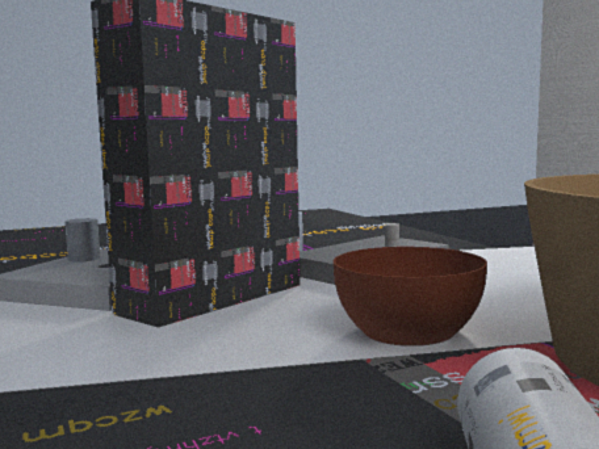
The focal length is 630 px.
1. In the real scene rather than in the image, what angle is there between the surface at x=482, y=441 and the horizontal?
69°
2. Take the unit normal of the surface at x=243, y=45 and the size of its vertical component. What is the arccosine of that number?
90°
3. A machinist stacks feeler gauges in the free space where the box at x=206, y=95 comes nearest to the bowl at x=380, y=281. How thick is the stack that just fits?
9 centimeters
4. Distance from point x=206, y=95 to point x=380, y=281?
18 centimeters
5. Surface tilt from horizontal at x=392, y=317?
68°
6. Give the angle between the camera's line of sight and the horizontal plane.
8°
